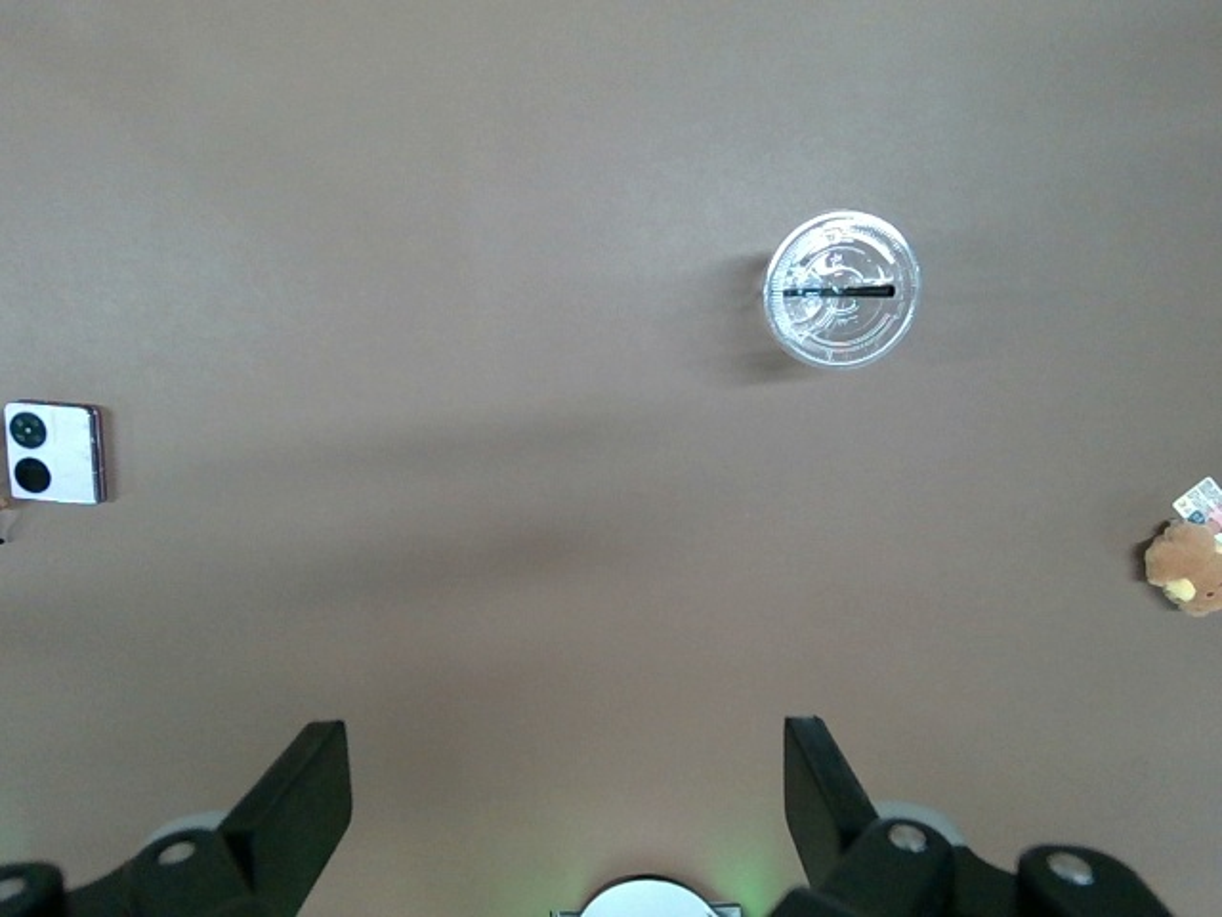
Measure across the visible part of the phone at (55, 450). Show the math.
True size ~ 8.7 cm
Edges: (55, 402), (55, 501)
Size in pixels = 501 - 402 = 99 px
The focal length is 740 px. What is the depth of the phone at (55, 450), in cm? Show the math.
Depth = focal length * true size / size in pixels = 740 * 8.7 / 99 = 65.0 cm
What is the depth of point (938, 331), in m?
0.600
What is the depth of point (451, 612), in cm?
66.4
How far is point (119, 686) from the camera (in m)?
0.692
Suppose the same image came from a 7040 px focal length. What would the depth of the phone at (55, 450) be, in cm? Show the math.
Depth = focal length * true size / size in pixels = 7040 * 8.7 / 99 = 618.7 cm
